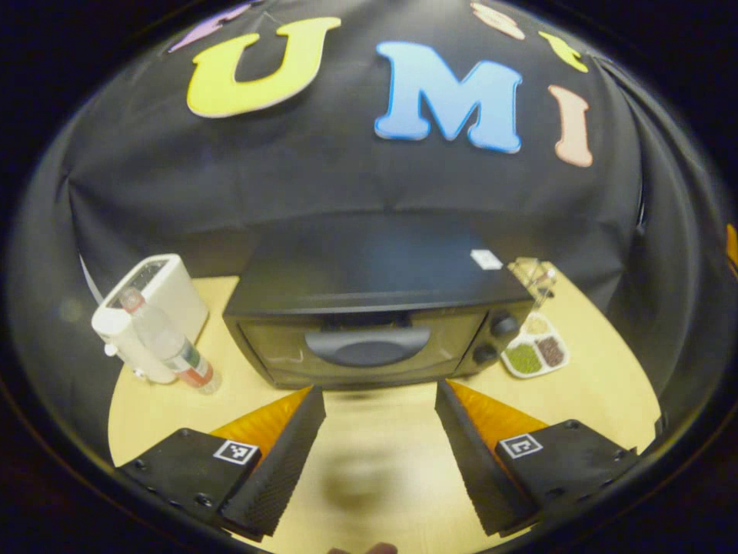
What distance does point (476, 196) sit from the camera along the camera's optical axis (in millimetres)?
514

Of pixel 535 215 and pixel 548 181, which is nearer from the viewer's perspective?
pixel 548 181

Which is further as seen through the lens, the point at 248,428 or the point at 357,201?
the point at 357,201

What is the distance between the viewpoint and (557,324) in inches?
13.69

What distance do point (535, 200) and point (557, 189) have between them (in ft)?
0.307

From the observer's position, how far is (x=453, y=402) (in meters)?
0.113

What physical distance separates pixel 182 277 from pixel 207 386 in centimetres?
18.5

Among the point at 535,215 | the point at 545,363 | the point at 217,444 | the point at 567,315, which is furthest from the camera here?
the point at 535,215

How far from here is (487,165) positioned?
0.453m

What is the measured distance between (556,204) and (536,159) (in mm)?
180

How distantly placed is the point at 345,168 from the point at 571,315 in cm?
57.2

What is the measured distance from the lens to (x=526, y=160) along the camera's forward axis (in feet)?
1.435

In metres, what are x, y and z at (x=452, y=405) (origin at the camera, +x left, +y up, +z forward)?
(-0.045, -0.078, 0.111)

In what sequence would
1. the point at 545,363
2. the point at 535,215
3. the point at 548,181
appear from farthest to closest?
the point at 535,215 > the point at 548,181 > the point at 545,363

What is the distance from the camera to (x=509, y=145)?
1.348 ft

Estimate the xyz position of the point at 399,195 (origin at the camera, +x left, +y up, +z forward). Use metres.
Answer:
(-0.065, 0.200, 0.500)

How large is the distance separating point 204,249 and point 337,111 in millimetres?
486

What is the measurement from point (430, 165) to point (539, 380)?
19.34 inches

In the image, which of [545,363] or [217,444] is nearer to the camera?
[217,444]

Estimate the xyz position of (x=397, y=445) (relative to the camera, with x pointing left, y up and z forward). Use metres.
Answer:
(-0.031, -0.211, 0.212)

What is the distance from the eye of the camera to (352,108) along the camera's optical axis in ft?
1.157

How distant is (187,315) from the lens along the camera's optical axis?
0.301 metres

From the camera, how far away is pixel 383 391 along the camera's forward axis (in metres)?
0.276
